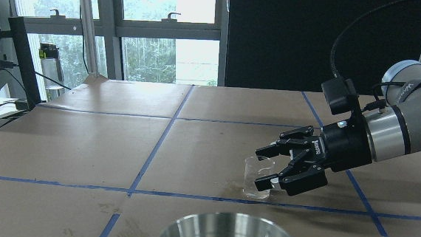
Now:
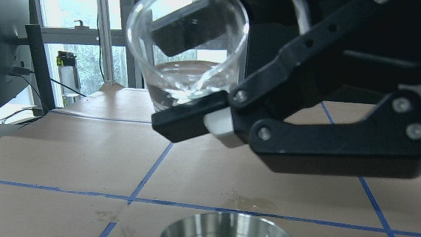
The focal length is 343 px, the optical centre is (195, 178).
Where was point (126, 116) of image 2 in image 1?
[115, 109]
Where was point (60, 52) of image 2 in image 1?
[42, 44]
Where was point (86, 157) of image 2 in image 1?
[81, 151]
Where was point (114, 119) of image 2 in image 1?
[103, 113]
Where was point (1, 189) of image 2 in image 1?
[0, 184]
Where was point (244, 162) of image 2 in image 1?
[234, 151]
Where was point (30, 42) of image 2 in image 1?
[14, 35]
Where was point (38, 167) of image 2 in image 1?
[33, 162]
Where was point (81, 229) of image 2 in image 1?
[86, 222]
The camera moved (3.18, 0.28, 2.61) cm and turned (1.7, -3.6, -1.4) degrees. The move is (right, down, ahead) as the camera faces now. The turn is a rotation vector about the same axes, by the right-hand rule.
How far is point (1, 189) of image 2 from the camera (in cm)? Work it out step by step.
Match in image 1: (0, 184)
Lens distortion: small
Corrected for the turn = (0, 184) rotated by (-1.7, 3.6, 1.4) degrees = (27, 189)
Shift in x = 27 - 1 = 26 px
Pixels from centre = 27 - 195 = -168 px
Depth = (focal length * move right - pixels from centre * move ahead) / shift = (343 * 3.18 - (-168) * 2.61) / 26 = (1090.74 - (-438.48)) / 26 = 1529.22 / 26 = 58.8 cm
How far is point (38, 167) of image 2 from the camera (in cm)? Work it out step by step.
Match in image 1: (33, 162)
Lens distortion: small
Corrected for the turn = (33, 162) rotated by (-1.7, 3.6, 1.4) degrees = (59, 169)
Shift in x = 59 - 38 = 21 px
Pixels from centre = 59 - 195 = -136 px
Depth = (focal length * move right - pixels from centre * move ahead) / shift = (343 * 3.18 - (-136) * 2.61) / 21 = (1090.74 - (-354.96)) / 21 = 1445.7 / 21 = 68.8 cm
